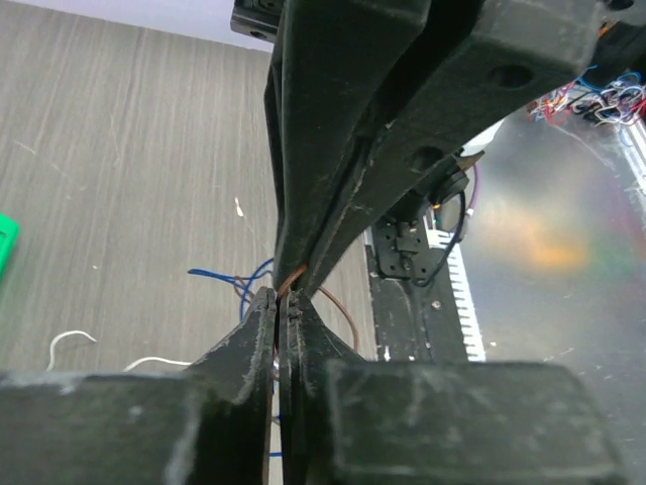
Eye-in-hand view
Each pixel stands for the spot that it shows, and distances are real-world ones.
- Give an estimate of the distance between the spot at (227,264) and the spot at (640,297). Roughly is fine.
- 562 millimeters
- Depth check: is the spot at (640,297) in front of the spot at (152,193) from the camera's point of view?
- no
- The spot at (325,330): more than 50 millimeters from the lens or not?
- yes
- How far into the scene is the spot at (146,319), counting from the camera? Roughly is fine.
- 406 millimeters
- Which is farther away in this picture, the spot at (630,263) or the spot at (227,264)?
- the spot at (630,263)
